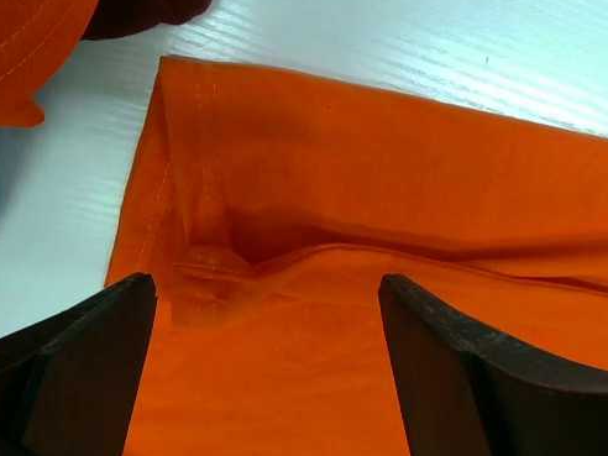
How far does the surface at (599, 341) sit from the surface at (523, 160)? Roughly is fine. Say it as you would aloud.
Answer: One hundred ten millimetres
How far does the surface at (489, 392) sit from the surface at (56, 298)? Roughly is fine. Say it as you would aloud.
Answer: Two hundred ten millimetres
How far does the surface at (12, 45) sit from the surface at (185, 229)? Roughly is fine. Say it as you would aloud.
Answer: One hundred thirteen millimetres
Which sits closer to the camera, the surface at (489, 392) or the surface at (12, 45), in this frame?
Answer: The surface at (489, 392)
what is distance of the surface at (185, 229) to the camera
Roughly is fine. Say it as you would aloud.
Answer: Two hundred ten millimetres
